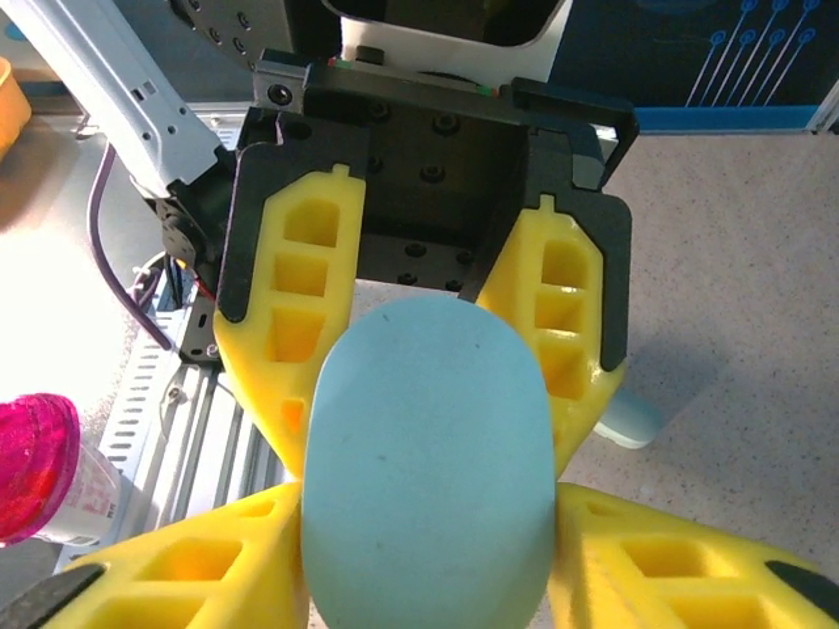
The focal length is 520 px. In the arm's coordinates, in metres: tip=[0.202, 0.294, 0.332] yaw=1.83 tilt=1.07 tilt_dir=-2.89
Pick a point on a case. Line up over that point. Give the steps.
Case: pixel (426, 473)
Spot straight below the gripper: (429, 510)
Gap right in the picture ≈ -0.001 m
Gap up in the picture ≈ 0.000 m
Picture right, in the arm's axes = (cos(yaw), sin(yaw)) = (cos(1.83), sin(1.83)) = (-0.256, 0.967)
Picture up, in the arm's axes = (-sin(yaw), cos(yaw)) = (-0.967, -0.256)
Move = gap right · picture right + gap up · picture up = -0.001 · (-0.256, 0.967) + 0.000 · (-0.967, -0.256) = (0.000, -0.001) m
New position = tip + move = (0.202, 0.294) + (0.000, -0.001) = (0.202, 0.293) m
Length of the move = √(0.000² + (-0.001)²) = 0.001 m
Lined up already (within 0.02 m)? 0.001 < 0.02, so yes
